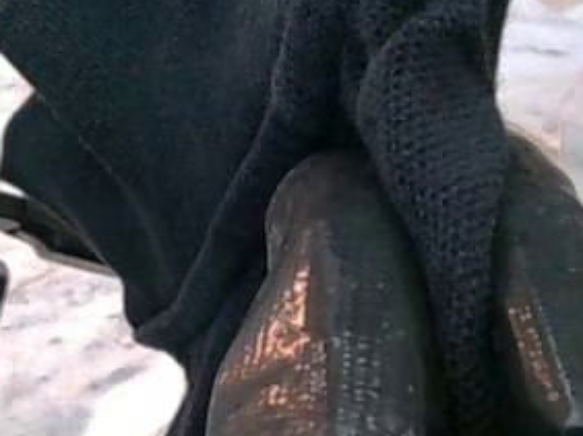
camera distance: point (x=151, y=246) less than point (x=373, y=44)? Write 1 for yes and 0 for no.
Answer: 0
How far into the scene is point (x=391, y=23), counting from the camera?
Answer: ~7.4 cm
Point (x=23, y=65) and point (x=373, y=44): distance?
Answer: ~7.8 cm
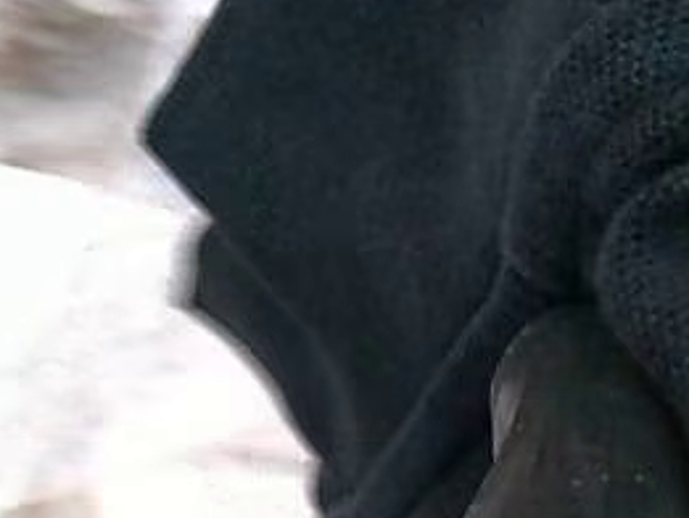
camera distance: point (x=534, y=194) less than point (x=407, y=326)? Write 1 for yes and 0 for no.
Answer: 1
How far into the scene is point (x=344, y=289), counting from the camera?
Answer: ~14.2 cm
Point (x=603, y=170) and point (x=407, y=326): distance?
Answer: ~5.6 cm
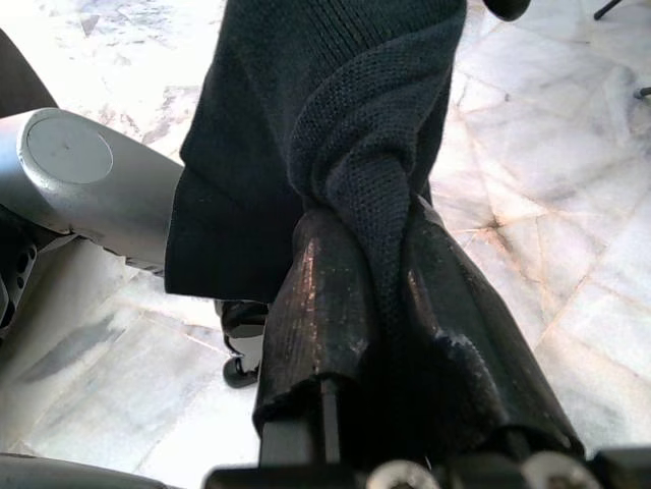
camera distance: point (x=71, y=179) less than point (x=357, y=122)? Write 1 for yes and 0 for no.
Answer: 0
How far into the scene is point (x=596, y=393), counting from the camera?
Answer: ~74.4 cm
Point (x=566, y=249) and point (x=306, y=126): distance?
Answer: ~97.5 cm
